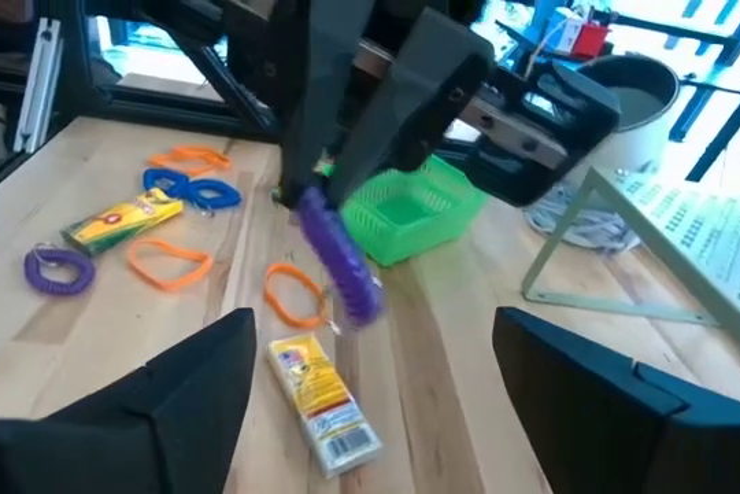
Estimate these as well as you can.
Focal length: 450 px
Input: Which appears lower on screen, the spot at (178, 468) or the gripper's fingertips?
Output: The spot at (178, 468)
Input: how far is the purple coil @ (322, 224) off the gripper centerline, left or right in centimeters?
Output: Left: 1.5 cm
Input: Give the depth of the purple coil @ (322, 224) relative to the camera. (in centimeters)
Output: 11.3 cm
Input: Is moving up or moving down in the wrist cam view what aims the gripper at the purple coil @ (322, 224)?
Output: Up
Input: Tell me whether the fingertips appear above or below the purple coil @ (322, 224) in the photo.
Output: Below
